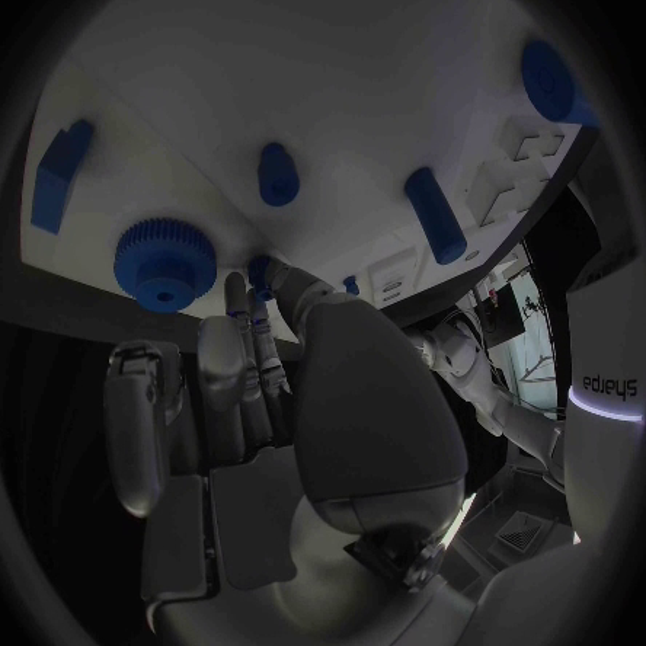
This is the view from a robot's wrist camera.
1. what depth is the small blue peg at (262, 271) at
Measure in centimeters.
13.0 centimeters, roughly.
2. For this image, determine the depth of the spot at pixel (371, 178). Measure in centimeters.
8.9 centimeters.
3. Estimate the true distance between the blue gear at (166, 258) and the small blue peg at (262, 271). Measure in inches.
Roughly 2.5 inches in a straight line.
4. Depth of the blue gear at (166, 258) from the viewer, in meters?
It's about 0.080 meters away.
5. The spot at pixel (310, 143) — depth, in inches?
It's roughly 2.6 inches from the lens.
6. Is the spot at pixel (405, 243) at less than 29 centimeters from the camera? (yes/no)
yes
